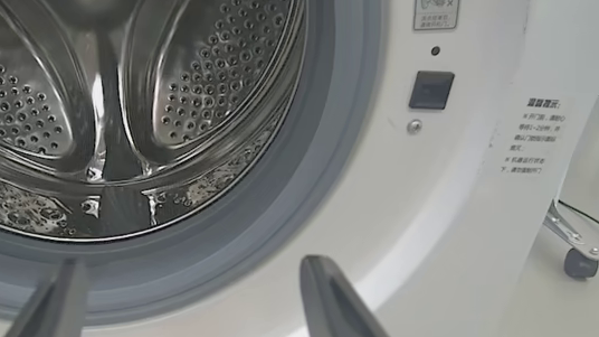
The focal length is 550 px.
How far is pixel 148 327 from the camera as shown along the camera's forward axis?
35.4cm

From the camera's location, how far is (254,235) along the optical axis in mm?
342

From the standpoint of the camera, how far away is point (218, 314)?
1.194 ft

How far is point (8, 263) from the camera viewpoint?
31.4 centimetres

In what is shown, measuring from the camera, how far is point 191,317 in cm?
36.0

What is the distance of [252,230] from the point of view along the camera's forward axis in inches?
13.41

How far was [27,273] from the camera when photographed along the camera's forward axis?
317mm

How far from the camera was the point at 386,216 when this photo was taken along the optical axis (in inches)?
13.65

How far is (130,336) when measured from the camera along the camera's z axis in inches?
13.87
